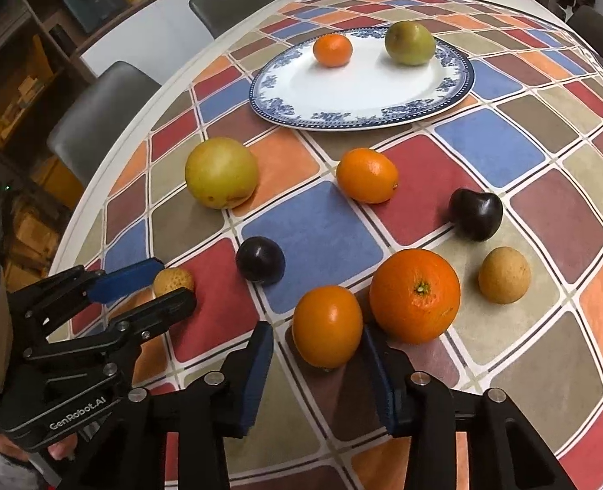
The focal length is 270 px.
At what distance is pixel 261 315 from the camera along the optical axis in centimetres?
14.3

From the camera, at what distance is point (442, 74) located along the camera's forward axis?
179 mm

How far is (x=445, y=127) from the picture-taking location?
0.161 m

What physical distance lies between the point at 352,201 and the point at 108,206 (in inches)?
11.15

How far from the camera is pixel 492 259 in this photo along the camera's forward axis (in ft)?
0.324

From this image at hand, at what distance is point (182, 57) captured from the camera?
0.841 m

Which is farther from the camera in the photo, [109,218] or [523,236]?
[109,218]

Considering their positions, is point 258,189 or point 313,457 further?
point 258,189

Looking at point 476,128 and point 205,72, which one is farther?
point 205,72

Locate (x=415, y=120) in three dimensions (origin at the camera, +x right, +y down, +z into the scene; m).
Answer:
(0.075, -0.085, 0.154)

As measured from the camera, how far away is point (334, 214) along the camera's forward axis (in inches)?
6.17

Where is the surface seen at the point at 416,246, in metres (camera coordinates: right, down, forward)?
(0.061, 0.000, 0.133)

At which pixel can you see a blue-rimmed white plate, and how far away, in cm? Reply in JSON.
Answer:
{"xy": [368, 87], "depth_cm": 20.0}

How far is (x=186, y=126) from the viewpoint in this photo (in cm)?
27.0

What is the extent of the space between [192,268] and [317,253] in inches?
3.46

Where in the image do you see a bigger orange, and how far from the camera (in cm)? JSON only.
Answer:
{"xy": [415, 296], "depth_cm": 9.3}

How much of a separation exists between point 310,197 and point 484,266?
0.359ft

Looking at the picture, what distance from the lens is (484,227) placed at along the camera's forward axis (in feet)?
0.354

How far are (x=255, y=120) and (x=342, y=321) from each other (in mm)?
200
